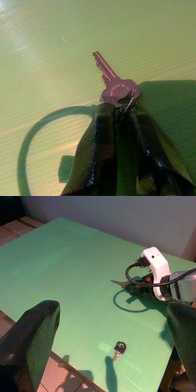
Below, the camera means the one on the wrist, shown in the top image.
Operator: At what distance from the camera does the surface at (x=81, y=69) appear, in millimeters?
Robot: 123
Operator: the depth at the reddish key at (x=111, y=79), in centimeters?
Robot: 12
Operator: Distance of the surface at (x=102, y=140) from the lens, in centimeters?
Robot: 7
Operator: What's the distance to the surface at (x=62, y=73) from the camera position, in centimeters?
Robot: 12
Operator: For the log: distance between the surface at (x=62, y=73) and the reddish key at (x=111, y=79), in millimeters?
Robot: 37
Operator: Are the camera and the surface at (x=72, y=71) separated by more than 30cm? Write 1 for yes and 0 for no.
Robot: 0
